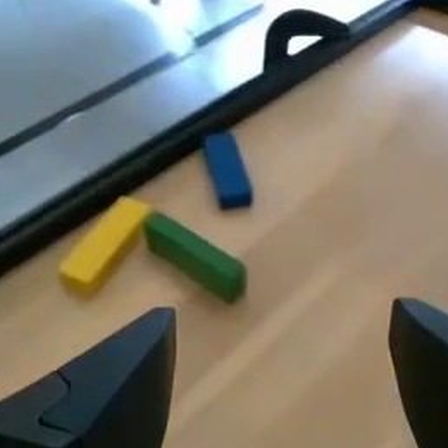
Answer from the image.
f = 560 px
Prompt: Trimming the picture from its left side, which would disappear sooner: the green block at (217, 271) or the yellow block at (95, 257)?
Response: the yellow block

Prompt: If the yellow block at (95, 257) and the green block at (217, 271) traded places, would the green block at (217, 271) end up to the left or right of the yellow block at (95, 257)?
Response: left

